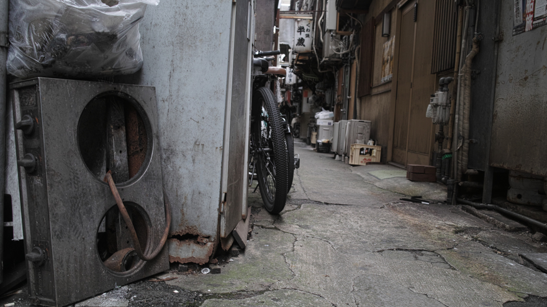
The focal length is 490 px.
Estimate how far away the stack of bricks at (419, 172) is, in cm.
435.2
